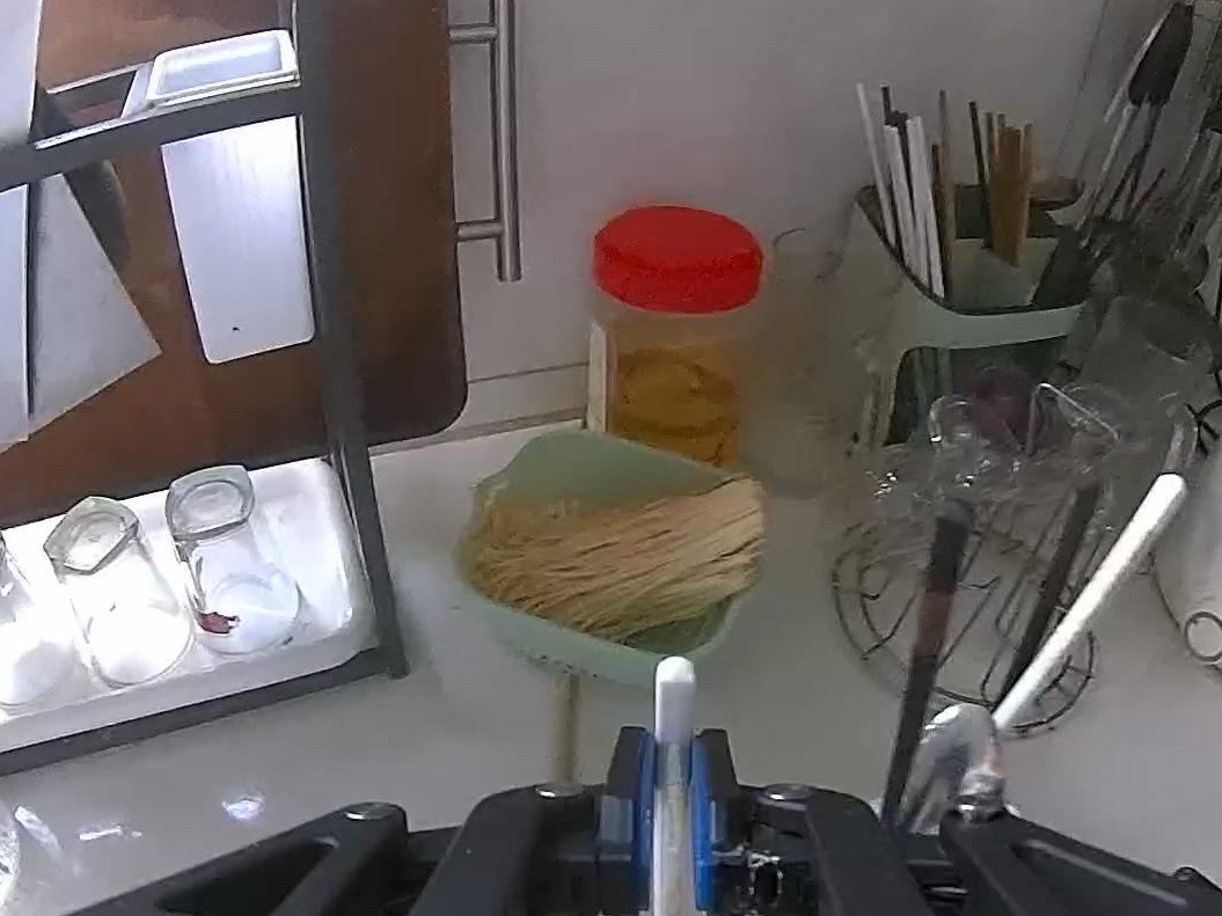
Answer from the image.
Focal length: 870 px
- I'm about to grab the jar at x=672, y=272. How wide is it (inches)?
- 3.2 in
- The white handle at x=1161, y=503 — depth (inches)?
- 8.6 in
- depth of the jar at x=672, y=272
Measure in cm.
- 42.5 cm
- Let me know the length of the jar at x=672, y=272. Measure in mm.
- 138 mm
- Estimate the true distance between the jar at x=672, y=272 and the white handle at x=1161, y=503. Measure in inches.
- 11.0 in
